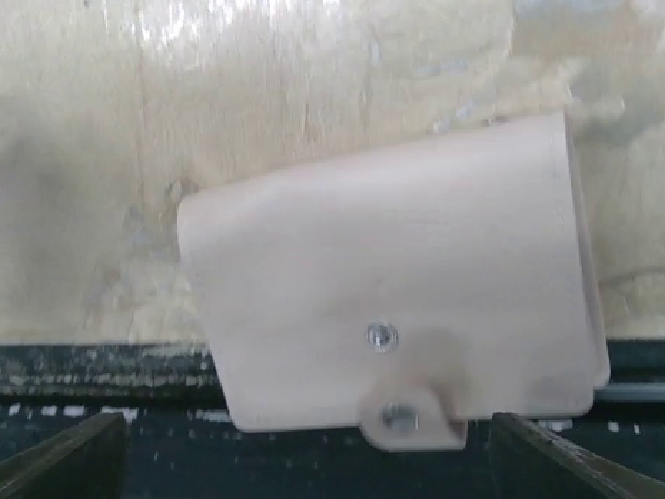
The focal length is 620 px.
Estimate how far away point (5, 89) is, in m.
0.197
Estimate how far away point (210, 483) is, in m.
0.242
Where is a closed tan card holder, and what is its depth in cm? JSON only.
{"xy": [396, 280], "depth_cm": 16.2}
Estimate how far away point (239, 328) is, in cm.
18.4
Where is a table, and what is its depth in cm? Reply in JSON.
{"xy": [268, 59], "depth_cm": 16.4}
